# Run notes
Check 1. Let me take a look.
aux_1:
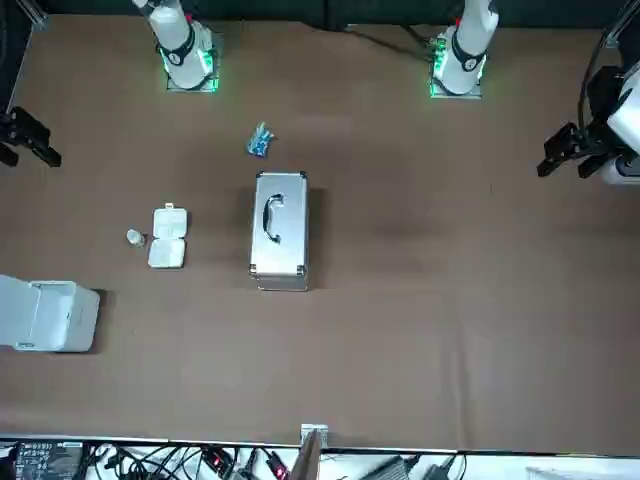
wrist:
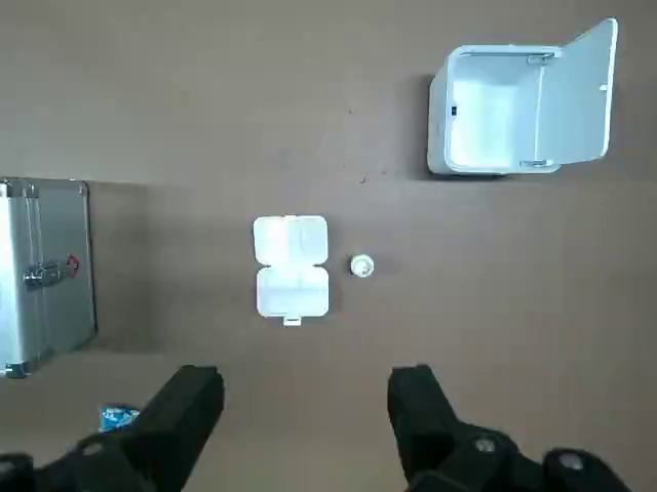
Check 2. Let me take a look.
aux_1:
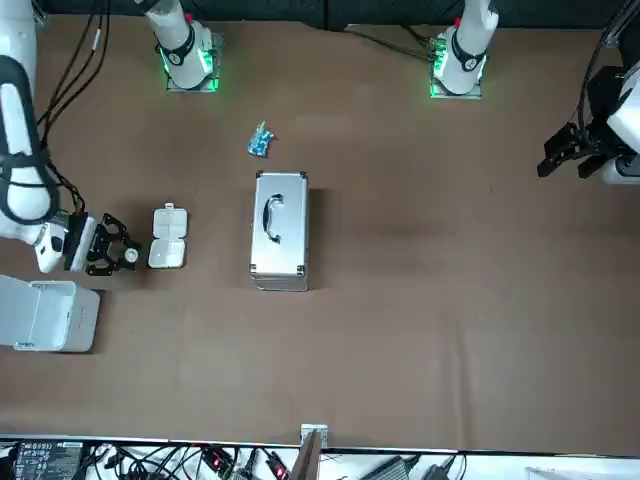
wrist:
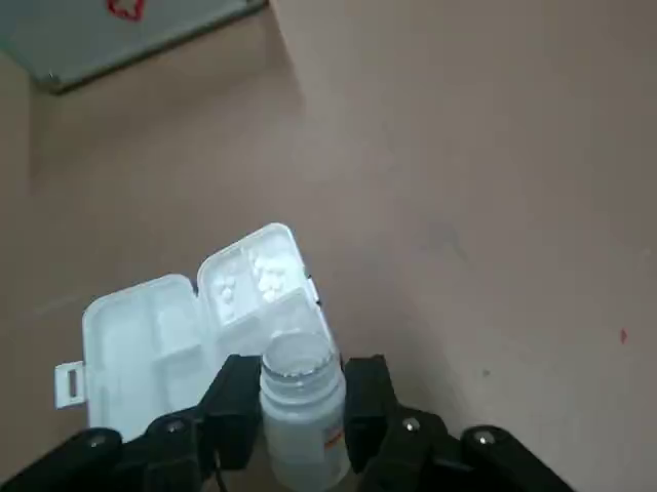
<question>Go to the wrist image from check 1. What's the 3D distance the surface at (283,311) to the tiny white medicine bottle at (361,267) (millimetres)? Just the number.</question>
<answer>140</answer>
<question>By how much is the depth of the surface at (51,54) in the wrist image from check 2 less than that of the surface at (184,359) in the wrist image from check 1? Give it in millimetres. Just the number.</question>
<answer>272</answer>
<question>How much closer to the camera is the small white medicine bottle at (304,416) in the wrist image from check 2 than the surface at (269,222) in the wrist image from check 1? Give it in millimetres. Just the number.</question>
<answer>477</answer>
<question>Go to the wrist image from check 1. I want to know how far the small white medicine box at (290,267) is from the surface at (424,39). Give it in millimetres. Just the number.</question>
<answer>390</answer>
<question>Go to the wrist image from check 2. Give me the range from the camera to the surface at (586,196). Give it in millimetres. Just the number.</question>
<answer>257</answer>
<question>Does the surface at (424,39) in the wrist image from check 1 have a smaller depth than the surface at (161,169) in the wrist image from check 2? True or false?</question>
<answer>False</answer>
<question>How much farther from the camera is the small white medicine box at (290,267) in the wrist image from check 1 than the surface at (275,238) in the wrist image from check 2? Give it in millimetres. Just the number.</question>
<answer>343</answer>
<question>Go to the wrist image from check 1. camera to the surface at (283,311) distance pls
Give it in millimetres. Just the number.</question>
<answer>610</answer>
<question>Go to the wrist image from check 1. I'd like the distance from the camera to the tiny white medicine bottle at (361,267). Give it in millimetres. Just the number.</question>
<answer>575</answer>
